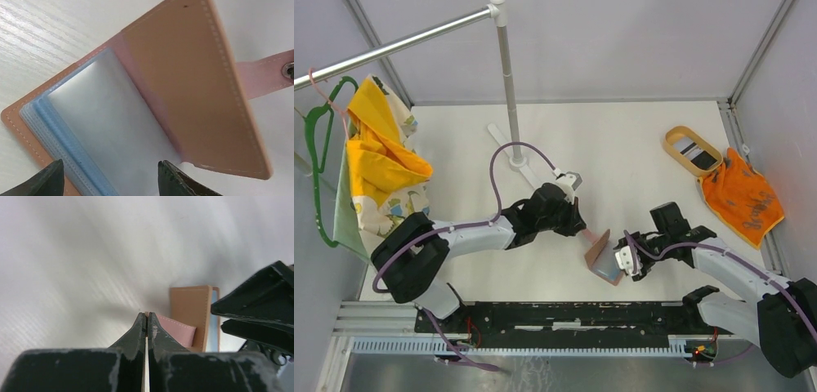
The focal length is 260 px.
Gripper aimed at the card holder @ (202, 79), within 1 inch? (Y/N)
N

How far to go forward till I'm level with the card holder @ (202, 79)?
Around 1.0 inches to go.

